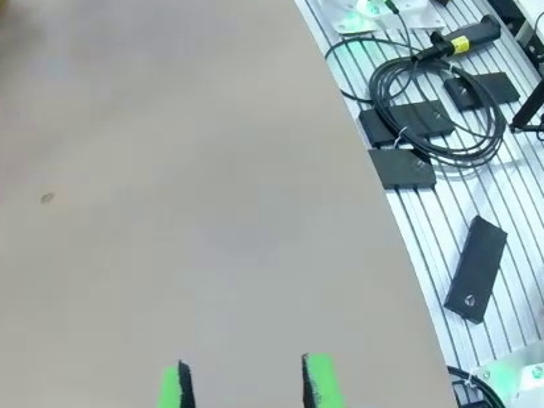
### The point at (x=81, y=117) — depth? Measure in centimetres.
51.8 cm

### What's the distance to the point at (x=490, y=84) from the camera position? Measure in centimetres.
79.3 cm

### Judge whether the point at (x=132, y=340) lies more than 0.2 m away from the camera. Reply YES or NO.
YES

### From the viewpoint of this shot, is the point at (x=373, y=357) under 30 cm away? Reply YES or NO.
NO

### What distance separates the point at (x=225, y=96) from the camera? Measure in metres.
0.548 m

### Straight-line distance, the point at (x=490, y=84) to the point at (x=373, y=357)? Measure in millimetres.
594 mm

